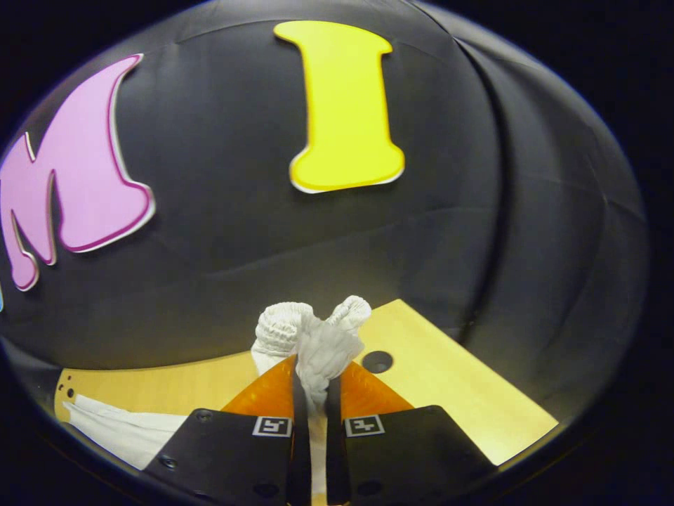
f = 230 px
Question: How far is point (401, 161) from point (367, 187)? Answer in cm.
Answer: around 9.2cm

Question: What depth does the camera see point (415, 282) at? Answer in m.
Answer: around 0.576m

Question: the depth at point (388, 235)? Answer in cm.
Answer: around 46.4cm

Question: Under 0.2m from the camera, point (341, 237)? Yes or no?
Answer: no

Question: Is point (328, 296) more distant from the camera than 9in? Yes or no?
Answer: yes

